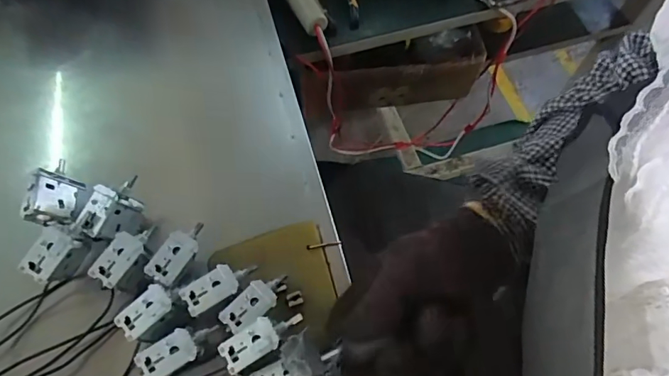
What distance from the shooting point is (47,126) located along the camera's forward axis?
487mm

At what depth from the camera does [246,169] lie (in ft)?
2.321

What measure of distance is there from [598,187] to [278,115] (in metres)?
0.479

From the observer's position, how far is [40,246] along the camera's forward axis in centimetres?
34.3

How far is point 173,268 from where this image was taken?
35.4cm

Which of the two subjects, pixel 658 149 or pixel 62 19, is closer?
pixel 658 149

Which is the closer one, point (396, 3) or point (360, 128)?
point (396, 3)

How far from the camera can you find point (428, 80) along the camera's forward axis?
71.5 centimetres

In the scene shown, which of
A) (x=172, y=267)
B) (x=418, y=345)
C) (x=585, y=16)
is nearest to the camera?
(x=418, y=345)

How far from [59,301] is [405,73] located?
514 millimetres

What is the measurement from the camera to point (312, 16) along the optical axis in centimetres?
56.2

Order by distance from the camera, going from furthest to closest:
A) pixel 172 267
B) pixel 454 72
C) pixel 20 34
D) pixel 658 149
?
1. pixel 454 72
2. pixel 20 34
3. pixel 172 267
4. pixel 658 149

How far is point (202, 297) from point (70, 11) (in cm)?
43.2

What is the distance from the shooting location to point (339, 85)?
0.685 meters

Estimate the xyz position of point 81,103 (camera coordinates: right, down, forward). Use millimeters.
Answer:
(-248, -83, 468)

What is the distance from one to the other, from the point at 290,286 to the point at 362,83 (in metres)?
0.385

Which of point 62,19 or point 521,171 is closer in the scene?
point 521,171

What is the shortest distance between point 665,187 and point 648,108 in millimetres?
36

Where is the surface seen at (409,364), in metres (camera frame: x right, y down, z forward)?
(0.050, 0.118, 0.320)

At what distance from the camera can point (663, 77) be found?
0.691 feet

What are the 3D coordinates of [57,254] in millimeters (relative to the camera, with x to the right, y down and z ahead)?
(-198, 47, 341)

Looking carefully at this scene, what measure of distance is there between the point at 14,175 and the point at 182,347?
288mm

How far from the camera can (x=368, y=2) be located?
614mm
